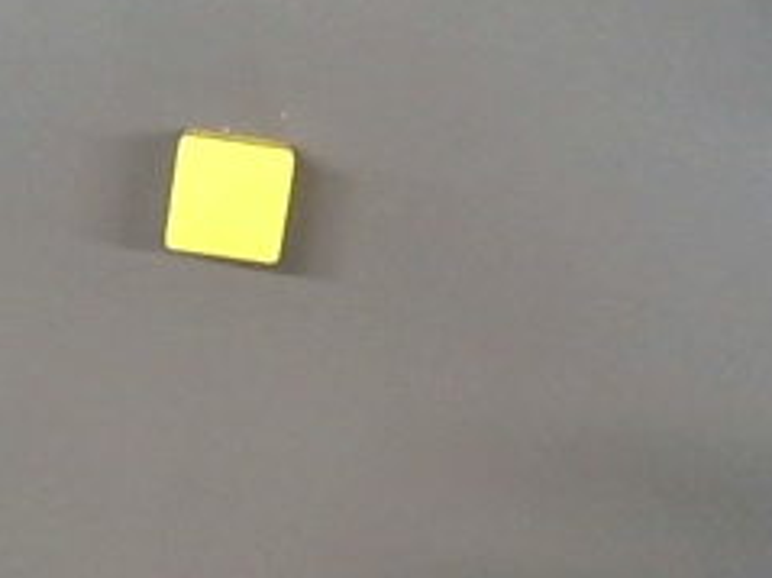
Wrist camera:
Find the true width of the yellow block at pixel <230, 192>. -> About 2.0 in.
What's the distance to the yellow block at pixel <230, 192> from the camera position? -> About 21.5 in.
